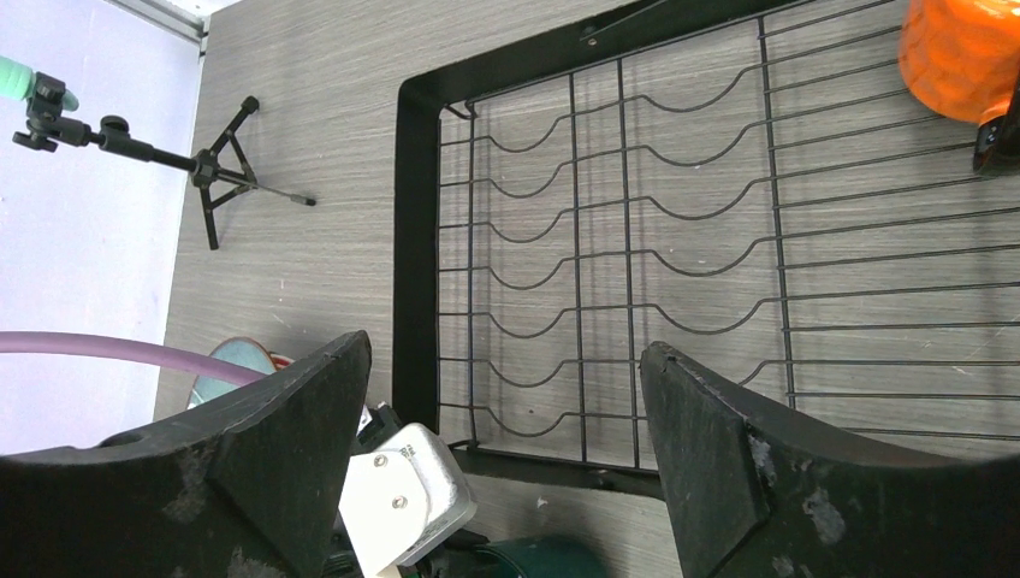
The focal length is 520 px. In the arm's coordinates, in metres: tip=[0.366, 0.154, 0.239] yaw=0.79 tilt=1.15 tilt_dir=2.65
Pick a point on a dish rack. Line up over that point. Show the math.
Dish rack: pixel (692, 186)
Where the gripper would land: (682, 370)
Offset right in the picture: about 0.013 m
Offset up in the picture: about 0.113 m
Picture right, in the arm's axes = (cos(yaw), sin(yaw)) = (cos(0.79), sin(0.79)) = (0.704, 0.710)
Picture up, in the arm's axes = (-sin(yaw), cos(yaw)) = (-0.710, 0.704)
Move = offset right * picture right + offset up * picture up = 0.013 * (0.704, 0.710) + 0.113 * (-0.710, 0.704) = (-0.071, 0.089) m
New position = tip + move = (0.366, 0.154) + (-0.071, 0.089) = (0.295, 0.243) m
Length of the move = sqrt((-0.071)^2 + 0.089^2) = 0.114 m
Lined up before the move (within 0.02 m)? 0.114 >= 0.02, so no
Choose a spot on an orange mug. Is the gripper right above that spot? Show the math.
Orange mug: pixel (961, 33)
Where the gripper would land: (682, 370)
Offset right in the picture: about 0.136 m
Offset up in the picture: about 0.128 m
Picture right, in the arm's axes = (cos(yaw), sin(yaw)) = (cos(0.79), sin(0.79)) = (0.704, 0.710)
Picture up, in the arm's axes = (-sin(yaw), cos(yaw)) = (-0.710, 0.704)
Move = offset right * picture right + offset up * picture up = 0.136 * (0.704, 0.710) + 0.128 * (-0.710, 0.704) = (0.005, 0.187) m
New position = tip + move = (0.366, 0.154) + (0.005, 0.187) = (0.371, 0.341) m
Length of the move = sqrt(0.005^2 + 0.187^2) = 0.187 m
Lined up (within 0.02 m)? 0.187 >= 0.02, so no
